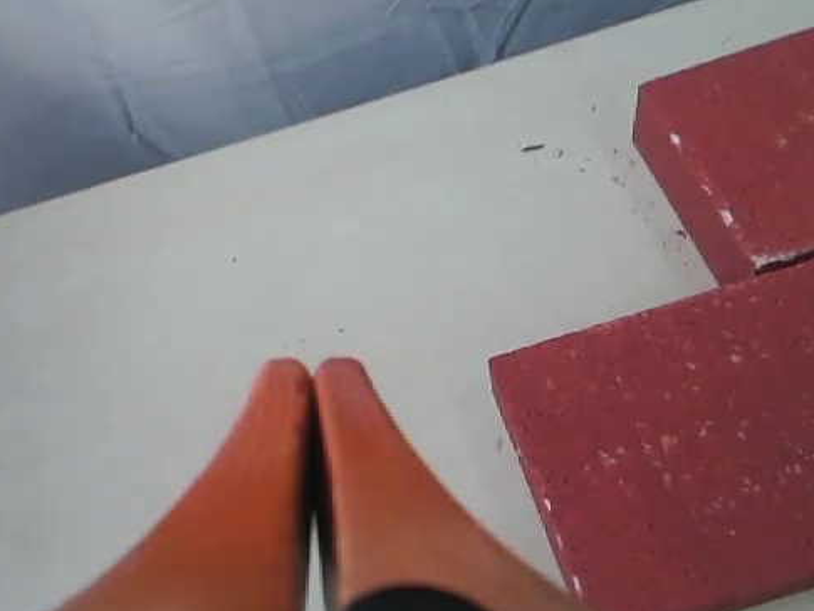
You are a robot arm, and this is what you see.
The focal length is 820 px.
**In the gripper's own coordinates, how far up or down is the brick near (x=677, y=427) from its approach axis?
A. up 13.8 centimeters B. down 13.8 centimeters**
B

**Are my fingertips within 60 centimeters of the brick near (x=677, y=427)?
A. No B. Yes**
B

